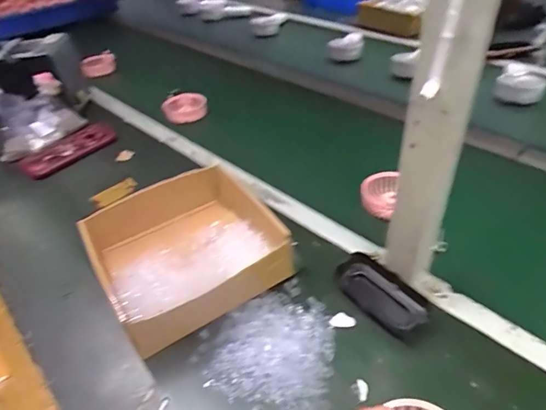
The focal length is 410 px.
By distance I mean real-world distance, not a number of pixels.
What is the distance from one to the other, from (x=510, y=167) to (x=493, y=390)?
43.8cm

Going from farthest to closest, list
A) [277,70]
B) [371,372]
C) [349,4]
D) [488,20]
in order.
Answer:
1. [349,4]
2. [277,70]
3. [371,372]
4. [488,20]

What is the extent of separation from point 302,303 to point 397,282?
113 mm

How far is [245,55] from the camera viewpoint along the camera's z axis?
1361mm

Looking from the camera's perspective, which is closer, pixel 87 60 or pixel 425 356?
pixel 425 356

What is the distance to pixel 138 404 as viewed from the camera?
0.410 metres

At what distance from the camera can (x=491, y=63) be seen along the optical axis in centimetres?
96.6

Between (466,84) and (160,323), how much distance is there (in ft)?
1.194

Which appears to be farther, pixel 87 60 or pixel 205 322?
pixel 87 60

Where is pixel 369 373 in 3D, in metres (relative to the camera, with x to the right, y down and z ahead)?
(0.097, 0.169, 0.415)

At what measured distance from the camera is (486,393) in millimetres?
385

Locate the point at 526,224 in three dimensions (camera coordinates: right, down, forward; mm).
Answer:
(409, 32, 668)

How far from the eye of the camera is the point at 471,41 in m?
0.322

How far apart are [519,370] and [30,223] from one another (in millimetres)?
746

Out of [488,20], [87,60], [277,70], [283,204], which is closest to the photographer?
[488,20]

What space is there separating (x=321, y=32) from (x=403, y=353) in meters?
1.209

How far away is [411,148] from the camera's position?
39.4 cm

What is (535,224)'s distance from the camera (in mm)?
665

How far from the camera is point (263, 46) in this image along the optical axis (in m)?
1.353

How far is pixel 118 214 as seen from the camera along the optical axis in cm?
56.2

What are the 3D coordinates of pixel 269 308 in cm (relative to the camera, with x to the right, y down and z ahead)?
(-0.4, 11.8, 46.9)

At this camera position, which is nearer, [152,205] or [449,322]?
[449,322]

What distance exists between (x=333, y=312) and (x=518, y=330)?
0.655ft
